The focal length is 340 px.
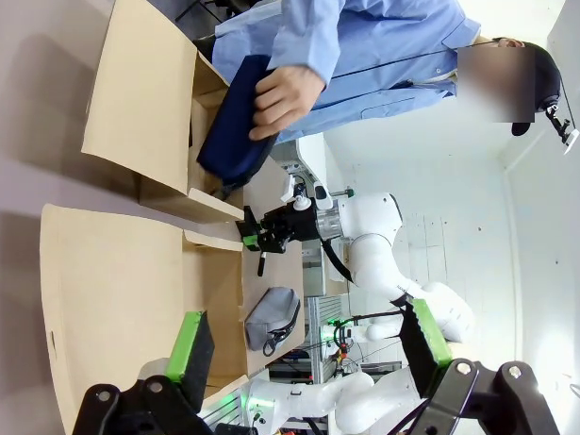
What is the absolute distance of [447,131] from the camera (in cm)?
334.4

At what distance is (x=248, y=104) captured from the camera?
50.9 centimetres

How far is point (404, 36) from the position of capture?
26.74 inches

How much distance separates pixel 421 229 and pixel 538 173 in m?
1.52

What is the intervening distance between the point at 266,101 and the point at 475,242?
12.424 ft

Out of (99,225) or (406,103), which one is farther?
(406,103)

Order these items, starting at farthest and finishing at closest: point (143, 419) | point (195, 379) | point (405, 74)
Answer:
point (405, 74) > point (195, 379) > point (143, 419)

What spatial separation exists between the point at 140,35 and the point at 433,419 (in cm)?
42.3

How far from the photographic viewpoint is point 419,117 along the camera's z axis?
320.5 cm

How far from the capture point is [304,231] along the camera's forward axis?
0.74 meters

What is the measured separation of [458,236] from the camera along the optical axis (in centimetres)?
362.3

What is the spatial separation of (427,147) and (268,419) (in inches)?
137.12

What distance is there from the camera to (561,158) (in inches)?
93.02

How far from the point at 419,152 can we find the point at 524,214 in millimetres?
1433

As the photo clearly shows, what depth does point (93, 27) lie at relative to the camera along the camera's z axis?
0.36 metres

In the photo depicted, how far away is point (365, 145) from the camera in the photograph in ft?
12.38

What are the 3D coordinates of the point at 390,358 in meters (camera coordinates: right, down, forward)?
(0.891, 1.234, 2.753)

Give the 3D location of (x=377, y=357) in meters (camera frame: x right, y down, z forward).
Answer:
(0.778, 1.233, 2.793)

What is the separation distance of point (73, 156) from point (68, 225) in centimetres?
13.2

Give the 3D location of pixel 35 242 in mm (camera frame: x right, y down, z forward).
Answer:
(-264, 25, 285)

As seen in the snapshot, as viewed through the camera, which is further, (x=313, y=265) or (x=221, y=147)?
(x=313, y=265)

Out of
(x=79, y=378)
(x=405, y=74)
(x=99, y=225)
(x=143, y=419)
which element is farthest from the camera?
(x=405, y=74)

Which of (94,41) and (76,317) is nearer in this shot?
(76,317)
